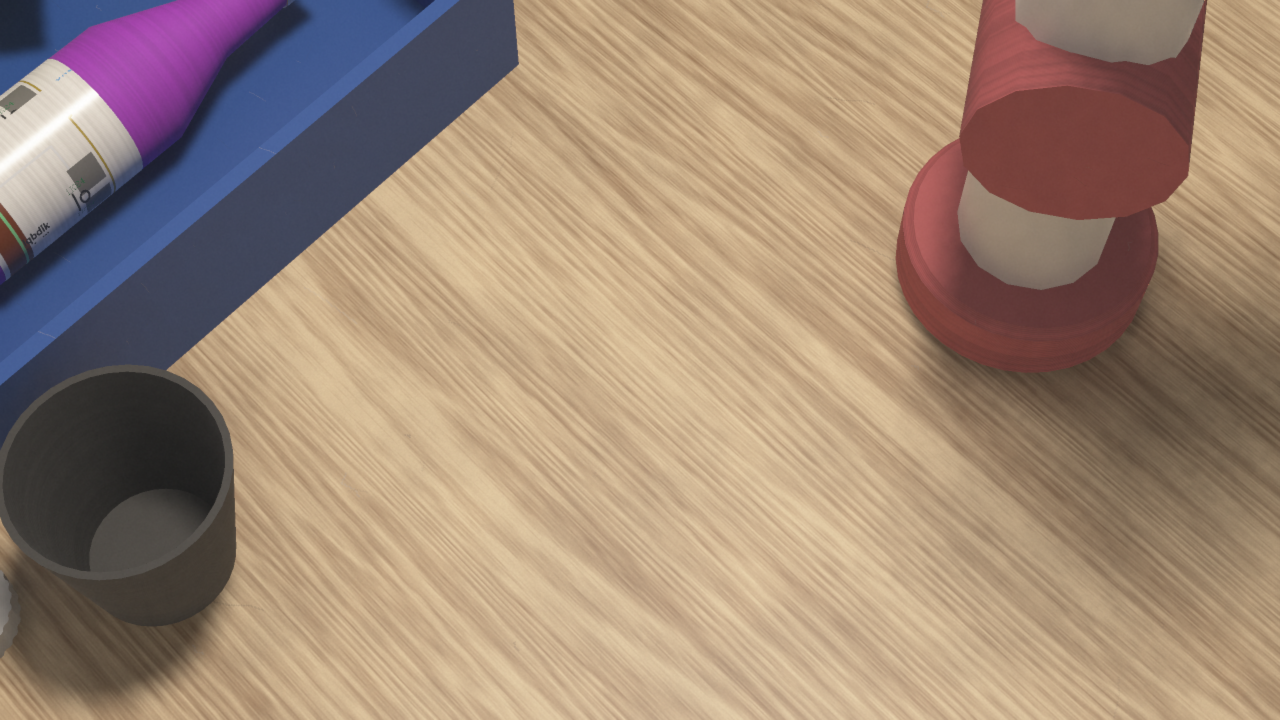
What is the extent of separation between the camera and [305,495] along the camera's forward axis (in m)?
0.817

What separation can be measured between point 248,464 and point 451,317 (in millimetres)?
105

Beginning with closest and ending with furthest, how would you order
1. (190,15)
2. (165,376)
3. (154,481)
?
(165,376) < (154,481) < (190,15)

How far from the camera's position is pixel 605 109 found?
907 mm

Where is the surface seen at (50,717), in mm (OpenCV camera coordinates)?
(-226, 137, 774)

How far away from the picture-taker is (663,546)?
2.648 ft

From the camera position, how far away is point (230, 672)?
0.782 metres

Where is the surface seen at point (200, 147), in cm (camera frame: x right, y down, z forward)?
(-19.4, -9.4, 89.3)

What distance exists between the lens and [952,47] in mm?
924

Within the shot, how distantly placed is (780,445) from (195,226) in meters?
0.251

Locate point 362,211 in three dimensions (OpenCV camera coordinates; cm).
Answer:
(-12.1, -6.5, 88.1)

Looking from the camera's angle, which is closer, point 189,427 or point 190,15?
point 189,427

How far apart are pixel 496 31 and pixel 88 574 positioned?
12.08 inches

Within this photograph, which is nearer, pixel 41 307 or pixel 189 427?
pixel 189 427

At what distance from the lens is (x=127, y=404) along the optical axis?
2.521 feet

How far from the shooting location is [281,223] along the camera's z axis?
843 mm

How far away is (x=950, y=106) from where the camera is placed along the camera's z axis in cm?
90.8

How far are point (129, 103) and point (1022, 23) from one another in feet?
1.223

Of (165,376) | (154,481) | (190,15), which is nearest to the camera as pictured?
(165,376)

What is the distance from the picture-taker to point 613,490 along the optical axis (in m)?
0.819

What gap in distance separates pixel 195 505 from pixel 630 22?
30.0 cm

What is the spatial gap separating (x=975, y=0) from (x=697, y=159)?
0.516 feet
